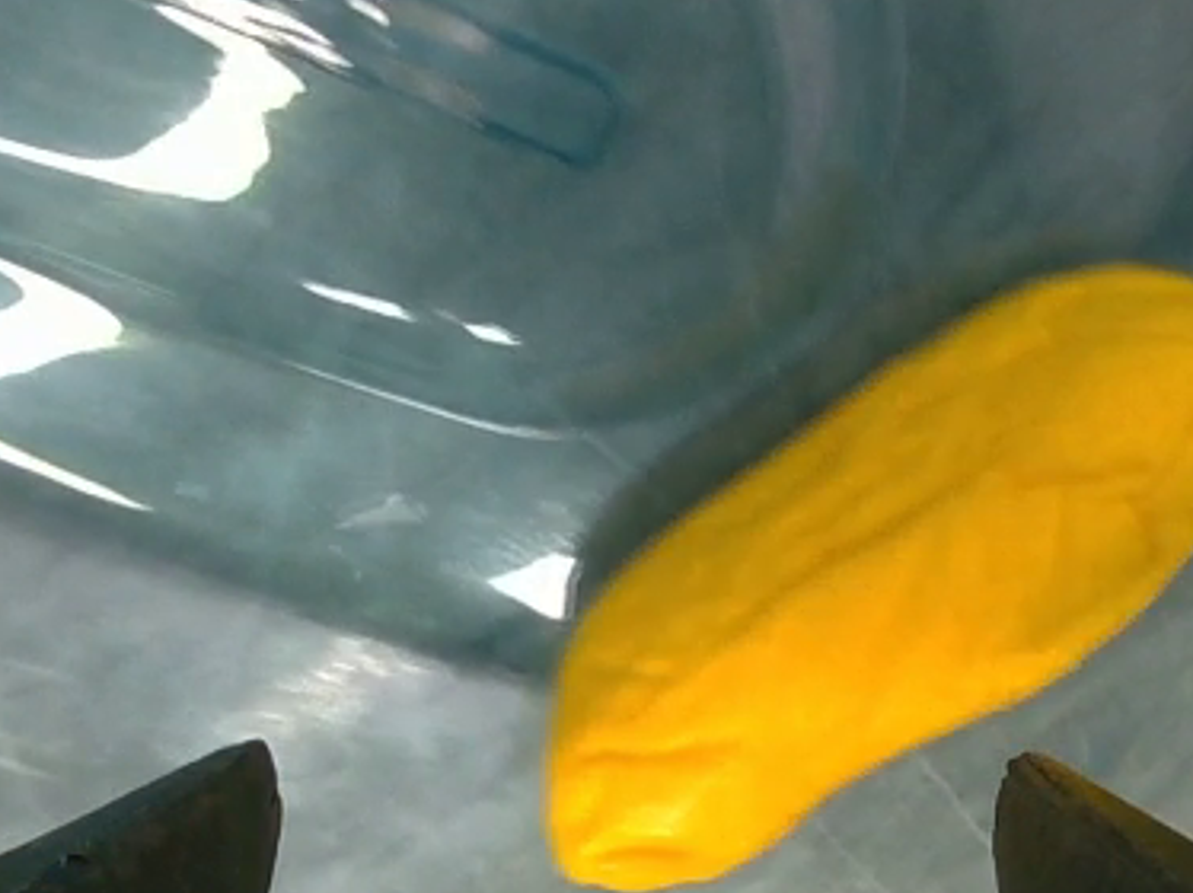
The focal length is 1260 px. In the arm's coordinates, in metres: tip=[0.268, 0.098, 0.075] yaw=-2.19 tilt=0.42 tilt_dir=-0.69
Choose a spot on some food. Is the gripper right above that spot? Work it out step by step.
Food: at (971, 524)
Going straight down, the gripper lands at: (629, 663)
Offset right in the image ~ 0.044 m
Offset up in the image ~ 0.023 m
Image right, in the arm's axes = (cos(yaw), sin(yaw)) = (cos(-2.19), sin(-2.19)) = (-0.580, -0.814)
Image up, in the arm's axes = (-sin(yaw), cos(yaw)) = (0.814, -0.580)
Move = offset right * image right + offset up * image up = 0.044 * (-0.580, -0.814) + 0.023 * (0.814, -0.580) = (-0.007, -0.049) m
New position = tip + move = (0.268, 0.098) + (-0.007, -0.049) = (0.261, 0.049) m
Length of the move = sqrt((-0.007)**2 + (-0.049)**2) = 0.049 m
Lined up (within 0.02 m)? 0.049 >= 0.02, so no
